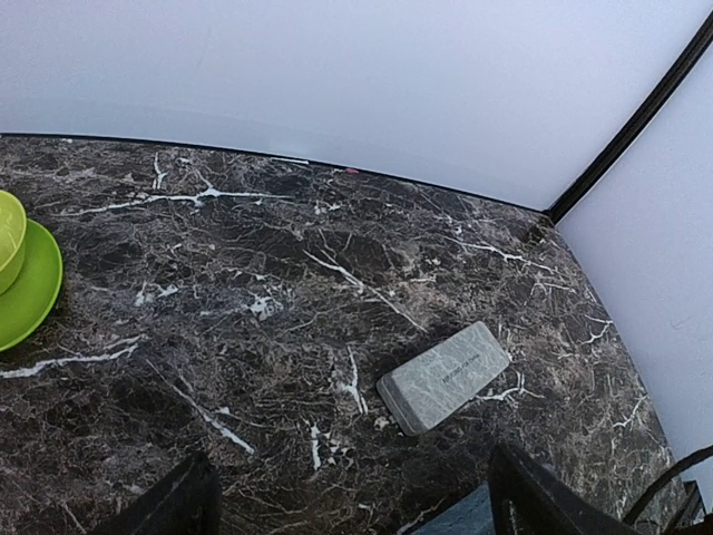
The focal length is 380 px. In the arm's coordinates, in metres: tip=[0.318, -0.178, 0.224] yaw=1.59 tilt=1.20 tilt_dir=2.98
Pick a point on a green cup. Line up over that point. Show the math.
Green cup: at (16, 242)
Where the gripper would land: (237, 517)
Gap right in the picture ≈ -0.246 m
Gap up in the picture ≈ 0.165 m
Picture right, in the arm's axes = (cos(yaw), sin(yaw)) = (cos(1.59), sin(1.59)) = (-0.019, 1.000)
Picture up, in the arm's axes = (-sin(yaw), cos(yaw)) = (-1.000, -0.019)
Move = gap right × picture right + gap up × picture up = -0.246 × (-0.019, 1.000) + 0.165 × (-1.000, -0.019) = (-0.160, -0.249) m
Target = tip + move = (0.318, -0.178) + (-0.160, -0.249) = (0.158, -0.427) m
Length of the move = √((-0.160)² + (-0.249)²) = 0.296 m
Lined up before moving (within 0.02 m)? 0.296 ≥ 0.02, so no
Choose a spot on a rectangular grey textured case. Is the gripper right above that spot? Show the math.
Rectangular grey textured case: at (429, 387)
Where the gripper would land: (237, 517)
Gap right in the picture ≈ 0.157 m
Gap up in the picture ≈ 0.125 m
Picture right, in the arm's axes = (cos(yaw), sin(yaw)) = (cos(1.59), sin(1.59)) = (-0.019, 1.000)
Picture up, in the arm's axes = (-sin(yaw), cos(yaw)) = (-1.000, -0.019)
Move = gap right × picture right + gap up × picture up = 0.157 × (-0.019, 1.000) + 0.125 × (-1.000, -0.019) = (-0.128, 0.155) m
Target = tip + move = (0.318, -0.178) + (-0.128, 0.155) = (0.190, -0.023) m
Length of the move = √((-0.128)² + 0.155²) = 0.201 m
Lined up (within 0.02 m)? 0.201 ≥ 0.02, so no
